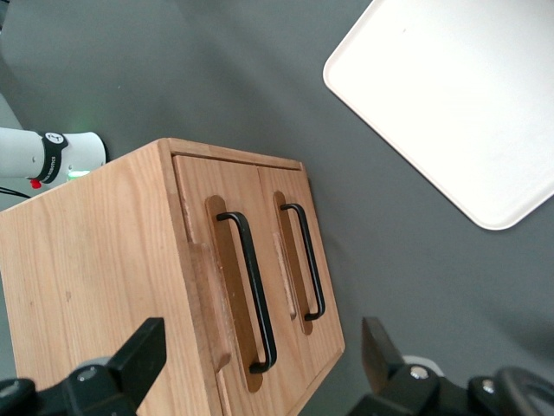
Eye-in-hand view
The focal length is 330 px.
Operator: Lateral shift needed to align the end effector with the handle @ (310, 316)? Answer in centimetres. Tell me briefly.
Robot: Just about 4.9 centimetres right.
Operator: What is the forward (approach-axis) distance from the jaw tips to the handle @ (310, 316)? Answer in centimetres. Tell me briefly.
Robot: I'd say 30.0 centimetres.
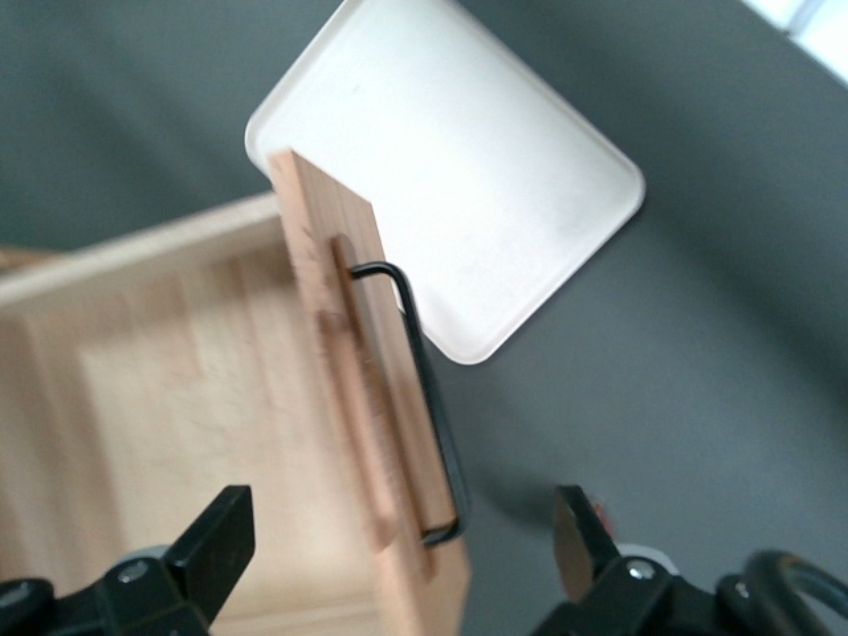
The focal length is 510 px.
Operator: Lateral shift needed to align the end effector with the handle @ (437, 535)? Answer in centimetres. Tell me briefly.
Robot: Just about 1.3 centimetres right.
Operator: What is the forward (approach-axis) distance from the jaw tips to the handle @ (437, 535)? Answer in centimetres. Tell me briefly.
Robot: I'd say 8.1 centimetres.
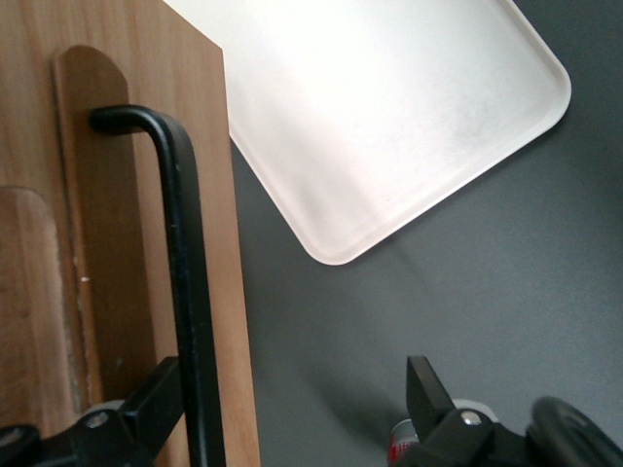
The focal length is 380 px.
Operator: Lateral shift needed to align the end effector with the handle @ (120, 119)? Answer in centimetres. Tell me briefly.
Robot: Just about 6.0 centimetres left.
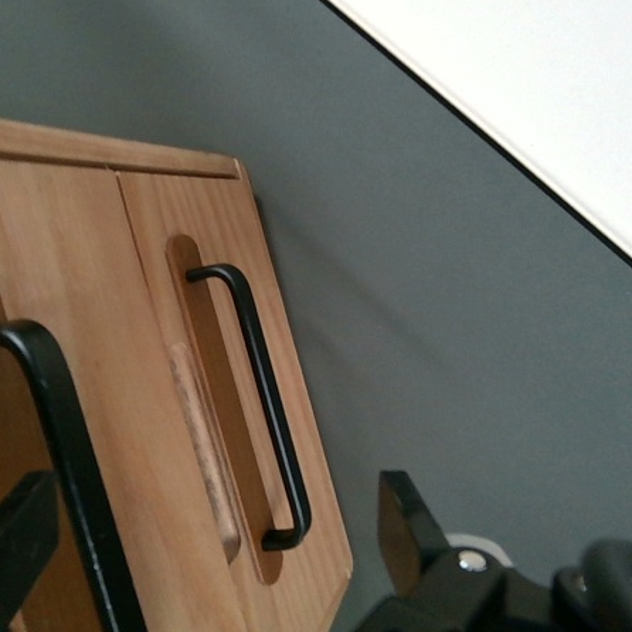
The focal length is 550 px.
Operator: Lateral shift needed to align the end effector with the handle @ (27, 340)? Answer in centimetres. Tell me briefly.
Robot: Just about 5.8 centimetres left.
